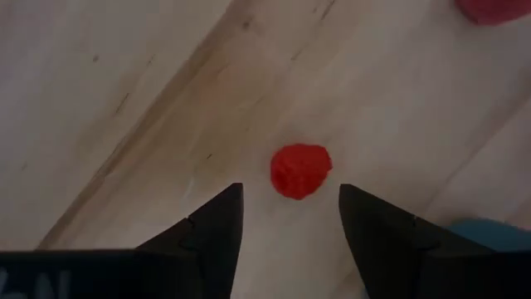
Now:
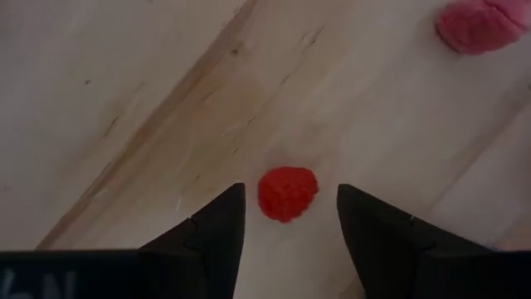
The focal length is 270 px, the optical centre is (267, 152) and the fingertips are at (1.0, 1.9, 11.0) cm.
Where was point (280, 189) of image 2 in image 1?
[293, 167]
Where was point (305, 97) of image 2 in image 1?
[317, 73]
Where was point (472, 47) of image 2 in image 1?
[492, 17]
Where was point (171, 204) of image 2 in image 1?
[183, 185]
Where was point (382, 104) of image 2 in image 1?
[396, 81]
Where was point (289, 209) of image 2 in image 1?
[301, 186]
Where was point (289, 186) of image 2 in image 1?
[302, 163]
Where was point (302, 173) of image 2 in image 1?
[315, 150]
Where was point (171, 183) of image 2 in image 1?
[183, 164]
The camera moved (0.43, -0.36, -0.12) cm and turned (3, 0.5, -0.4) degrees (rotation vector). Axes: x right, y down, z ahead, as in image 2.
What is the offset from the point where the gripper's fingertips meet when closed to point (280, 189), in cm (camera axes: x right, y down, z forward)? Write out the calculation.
Match in image 1: (293, 167)
Lens distortion: small, but there's too little parallax to triangulate reliably
Estimated depth ~ 11.2 cm
Right of the camera = (x - centre x) * depth / focal length = (280 - 267) * 11.2 / 270 = 0.5 cm
Down from the camera = (y - centre y) * depth / focal length = (189 - 152) * 11.2 / 270 = 1.5 cm
Offset = (right, down, depth) - fingertips = (0.5, 1.5, 11.2) - (1.0, 1.9, 11.0) = (-0.5, -0.4, 0.2) cm
Between the fingers? yes
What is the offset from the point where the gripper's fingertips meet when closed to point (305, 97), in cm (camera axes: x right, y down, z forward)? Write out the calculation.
Match in image 1: (317, 73)
Lens distortion: small
Corrected for the turn = (317, 73) rotated by (-3, -0.5, 0.4) degrees = (314, 89)
Shift in x = 314 - 305 = 9 px, too small to triangulate
Estimated depth ~ 12.3 cm
Right of the camera = (x - centre x) * depth / focal length = (305 - 267) * 12.3 / 270 = 1.7 cm
Down from the camera = (y - centre y) * depth / focal length = (97 - 152) * 12.3 / 270 = -2.5 cm
Offset = (right, down, depth) - fingertips = (1.7, -2.5, 12.3) - (1.0, 1.9, 11.0) = (0.7, -4.4, 1.3) cm
Between the fingers? no
